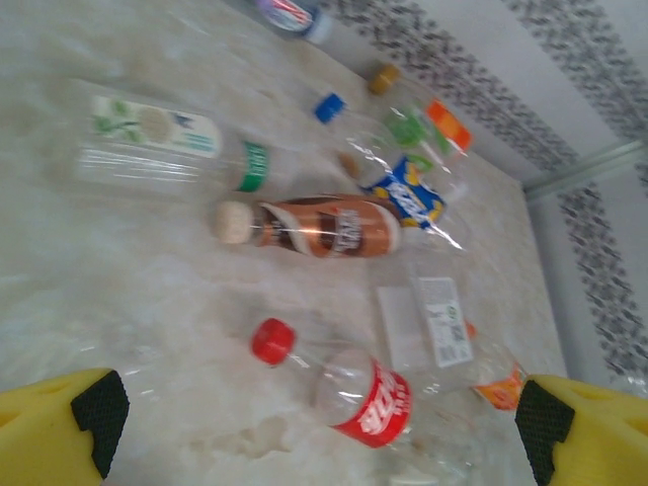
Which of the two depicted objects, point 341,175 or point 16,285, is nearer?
point 16,285

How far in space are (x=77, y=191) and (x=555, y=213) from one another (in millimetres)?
843

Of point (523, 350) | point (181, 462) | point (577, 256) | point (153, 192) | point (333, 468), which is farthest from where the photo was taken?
point (577, 256)

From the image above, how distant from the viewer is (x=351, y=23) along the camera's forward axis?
0.47 metres

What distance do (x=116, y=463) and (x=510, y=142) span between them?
733 millimetres

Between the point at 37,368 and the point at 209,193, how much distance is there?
16.2 centimetres

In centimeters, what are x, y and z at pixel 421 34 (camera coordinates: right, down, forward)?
(13.0, -26.3, 49.2)

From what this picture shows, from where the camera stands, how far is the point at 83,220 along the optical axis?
25.4cm

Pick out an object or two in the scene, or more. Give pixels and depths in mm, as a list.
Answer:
- green-cap bottle [152,142]: 237 mm
- red-cap bottle [344,390]: 290 mm
- brown-label bottle [324,228]: 322 mm

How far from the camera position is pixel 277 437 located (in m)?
0.29

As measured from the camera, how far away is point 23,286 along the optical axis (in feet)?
0.73

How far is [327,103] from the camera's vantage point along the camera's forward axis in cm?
39.3

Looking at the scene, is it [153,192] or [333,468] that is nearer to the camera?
[153,192]

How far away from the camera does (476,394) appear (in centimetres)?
47.1

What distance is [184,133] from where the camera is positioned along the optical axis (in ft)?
0.83

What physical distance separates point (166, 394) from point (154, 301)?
6.1cm

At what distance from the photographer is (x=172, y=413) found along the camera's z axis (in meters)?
0.25

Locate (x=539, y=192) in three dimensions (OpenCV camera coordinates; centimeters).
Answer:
(46.1, -11.1, 82.2)
